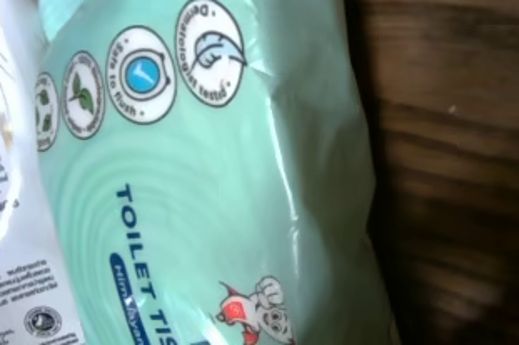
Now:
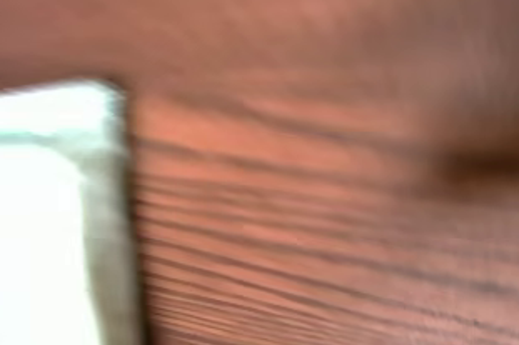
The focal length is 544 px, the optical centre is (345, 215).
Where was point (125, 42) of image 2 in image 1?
out of view
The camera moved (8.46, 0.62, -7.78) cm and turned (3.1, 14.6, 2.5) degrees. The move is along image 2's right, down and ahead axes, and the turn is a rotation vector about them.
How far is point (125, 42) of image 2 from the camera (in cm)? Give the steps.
In image 1: out of view, so can't triangulate
Depth by eye ≈ 13.6 cm
